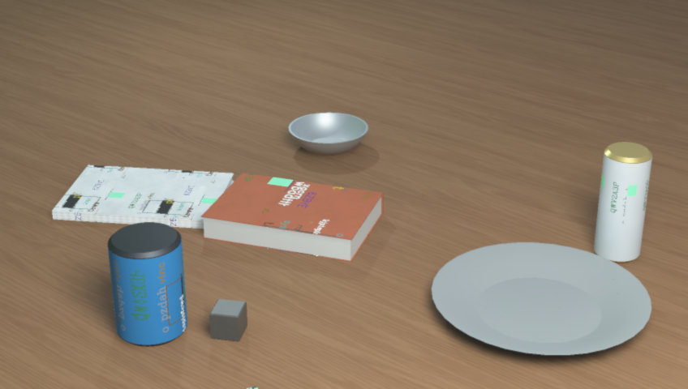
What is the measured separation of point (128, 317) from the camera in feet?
3.871

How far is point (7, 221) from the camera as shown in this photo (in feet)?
4.744

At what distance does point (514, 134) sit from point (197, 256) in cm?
55.3

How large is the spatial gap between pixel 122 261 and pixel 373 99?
0.747 m

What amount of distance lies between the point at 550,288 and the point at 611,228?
10.7 cm

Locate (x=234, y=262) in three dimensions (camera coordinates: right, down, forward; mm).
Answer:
(-127, 80, 1352)

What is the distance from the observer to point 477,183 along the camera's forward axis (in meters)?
1.543

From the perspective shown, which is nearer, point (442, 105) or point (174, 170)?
point (174, 170)

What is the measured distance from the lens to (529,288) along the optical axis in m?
1.293

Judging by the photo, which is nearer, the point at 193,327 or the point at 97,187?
the point at 193,327

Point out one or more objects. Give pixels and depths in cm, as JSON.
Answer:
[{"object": "book", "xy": [294, 216], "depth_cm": 139.2}]

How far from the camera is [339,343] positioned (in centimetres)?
120.1

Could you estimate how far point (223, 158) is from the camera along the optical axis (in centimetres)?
161.6

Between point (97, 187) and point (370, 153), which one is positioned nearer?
point (97, 187)

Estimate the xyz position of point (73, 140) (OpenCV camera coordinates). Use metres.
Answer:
(-0.388, -0.077, 1.672)

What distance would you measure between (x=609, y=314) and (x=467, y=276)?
0.161 metres

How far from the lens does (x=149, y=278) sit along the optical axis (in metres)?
1.157

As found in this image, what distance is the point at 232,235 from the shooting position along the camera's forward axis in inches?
54.82
